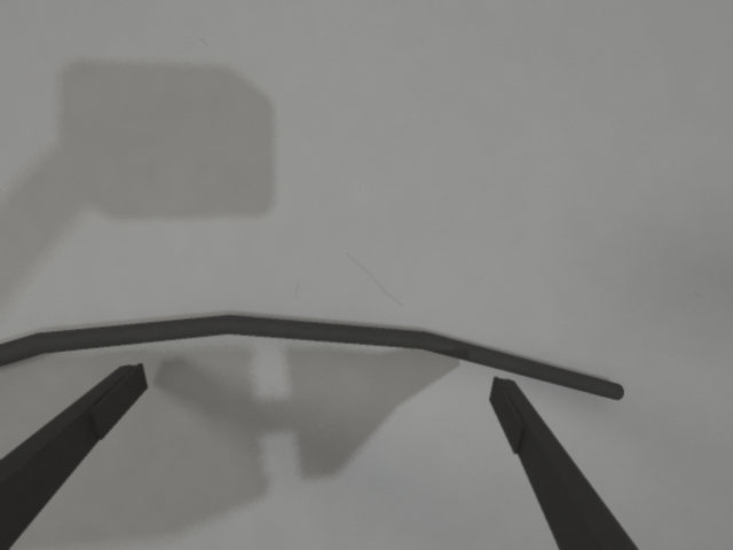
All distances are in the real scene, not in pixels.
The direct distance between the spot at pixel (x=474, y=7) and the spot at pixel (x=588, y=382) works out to 12.9 centimeters.
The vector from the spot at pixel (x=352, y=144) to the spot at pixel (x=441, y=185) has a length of 3.1 centimeters.
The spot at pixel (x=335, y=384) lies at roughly 10.4 centimeters from the camera.
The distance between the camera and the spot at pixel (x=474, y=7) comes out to 11.9 centimeters.
